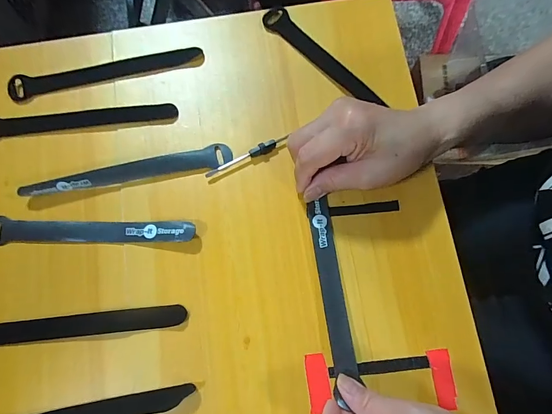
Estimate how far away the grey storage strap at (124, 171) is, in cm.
31.0
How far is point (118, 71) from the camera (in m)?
0.334
